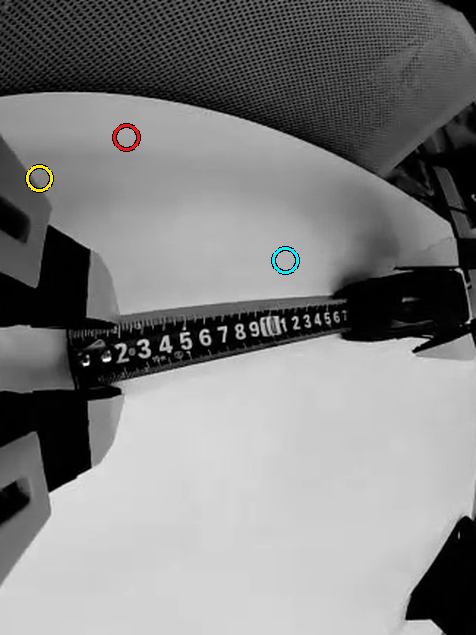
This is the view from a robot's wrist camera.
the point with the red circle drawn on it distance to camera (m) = 0.146
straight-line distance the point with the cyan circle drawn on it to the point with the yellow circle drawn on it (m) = 0.153
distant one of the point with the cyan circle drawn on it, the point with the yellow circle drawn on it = point with the cyan circle drawn on it
